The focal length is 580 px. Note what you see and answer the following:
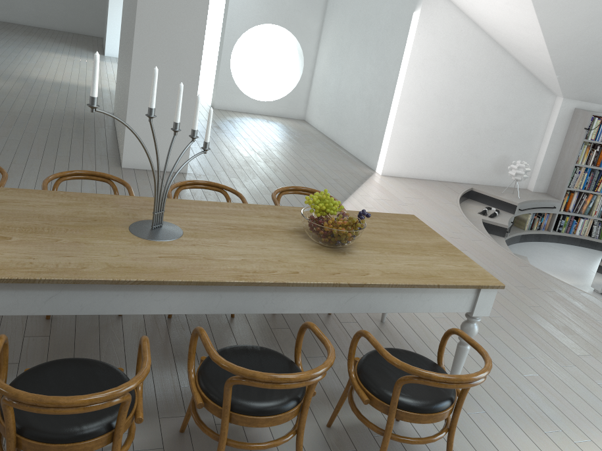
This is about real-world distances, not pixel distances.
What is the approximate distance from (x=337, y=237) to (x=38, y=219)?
1457 mm

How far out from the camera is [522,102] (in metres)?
8.43

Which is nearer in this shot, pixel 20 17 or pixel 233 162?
pixel 233 162

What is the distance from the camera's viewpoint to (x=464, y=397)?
2.61 metres

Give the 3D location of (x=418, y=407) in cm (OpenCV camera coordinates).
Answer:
(51, 78, 252)

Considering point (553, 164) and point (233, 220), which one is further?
point (553, 164)

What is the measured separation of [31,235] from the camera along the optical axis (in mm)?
2626

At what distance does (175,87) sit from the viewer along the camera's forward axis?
616cm

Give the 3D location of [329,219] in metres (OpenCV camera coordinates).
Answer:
(0.16, -0.03, 3.20)

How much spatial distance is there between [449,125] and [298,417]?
6.43 m

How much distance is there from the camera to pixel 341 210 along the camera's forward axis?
3.26m

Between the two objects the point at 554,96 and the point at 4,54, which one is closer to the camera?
the point at 554,96

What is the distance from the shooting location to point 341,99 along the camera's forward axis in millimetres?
9535

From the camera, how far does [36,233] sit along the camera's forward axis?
8.72ft

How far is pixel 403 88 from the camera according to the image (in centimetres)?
774

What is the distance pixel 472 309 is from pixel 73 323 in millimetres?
2286

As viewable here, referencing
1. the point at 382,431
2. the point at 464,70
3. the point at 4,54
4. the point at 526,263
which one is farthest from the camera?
the point at 4,54

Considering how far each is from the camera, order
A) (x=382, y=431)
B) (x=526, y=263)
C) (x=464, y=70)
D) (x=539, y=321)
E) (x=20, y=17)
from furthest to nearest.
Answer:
(x=20, y=17), (x=464, y=70), (x=526, y=263), (x=539, y=321), (x=382, y=431)

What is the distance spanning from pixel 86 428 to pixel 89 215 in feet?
3.99

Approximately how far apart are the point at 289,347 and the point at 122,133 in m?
3.98

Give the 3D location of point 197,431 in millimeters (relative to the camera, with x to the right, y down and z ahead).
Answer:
(-492, 981, 2823)

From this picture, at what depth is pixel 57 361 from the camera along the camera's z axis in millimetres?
2338

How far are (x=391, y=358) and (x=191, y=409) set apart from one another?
87 centimetres
